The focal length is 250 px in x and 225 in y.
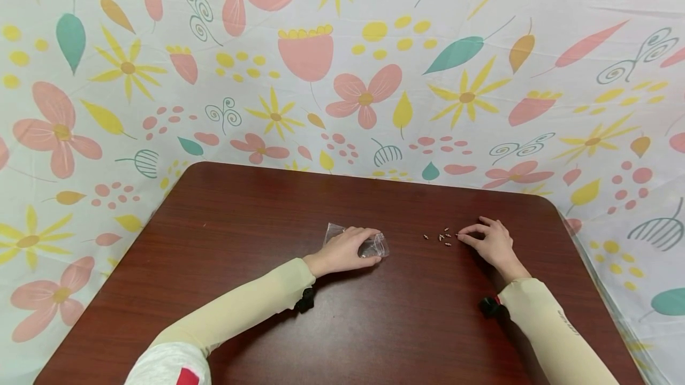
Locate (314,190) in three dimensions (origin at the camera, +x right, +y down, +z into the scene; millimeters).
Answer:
(-53, -6, 702)

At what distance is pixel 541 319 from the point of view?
396 mm

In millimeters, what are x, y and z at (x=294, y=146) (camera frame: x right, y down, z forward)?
(-95, -126, 626)

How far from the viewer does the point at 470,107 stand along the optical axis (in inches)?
17.64

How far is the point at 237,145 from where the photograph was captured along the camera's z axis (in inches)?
25.83

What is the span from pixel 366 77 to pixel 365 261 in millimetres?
373

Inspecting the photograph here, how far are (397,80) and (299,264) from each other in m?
0.392

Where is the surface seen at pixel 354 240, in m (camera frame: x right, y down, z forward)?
(0.043, 0.105, 0.503)

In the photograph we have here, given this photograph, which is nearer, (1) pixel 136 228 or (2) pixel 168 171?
(1) pixel 136 228

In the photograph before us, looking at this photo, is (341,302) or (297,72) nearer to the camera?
(297,72)

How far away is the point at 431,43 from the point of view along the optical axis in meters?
0.379

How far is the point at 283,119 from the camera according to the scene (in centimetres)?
53.7

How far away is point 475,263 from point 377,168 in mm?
331

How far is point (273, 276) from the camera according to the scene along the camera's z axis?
414mm

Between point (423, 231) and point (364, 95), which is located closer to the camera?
point (364, 95)

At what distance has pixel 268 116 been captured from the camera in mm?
536

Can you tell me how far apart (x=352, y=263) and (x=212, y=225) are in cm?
35.7

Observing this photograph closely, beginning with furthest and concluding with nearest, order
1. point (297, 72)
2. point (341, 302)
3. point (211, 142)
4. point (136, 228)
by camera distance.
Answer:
point (211, 142) → point (136, 228) → point (341, 302) → point (297, 72)

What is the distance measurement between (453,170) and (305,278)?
0.444m

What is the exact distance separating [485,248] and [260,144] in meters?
0.573

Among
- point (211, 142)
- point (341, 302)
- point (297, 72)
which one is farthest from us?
point (211, 142)

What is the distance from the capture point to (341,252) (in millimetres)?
487

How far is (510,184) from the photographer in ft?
2.151
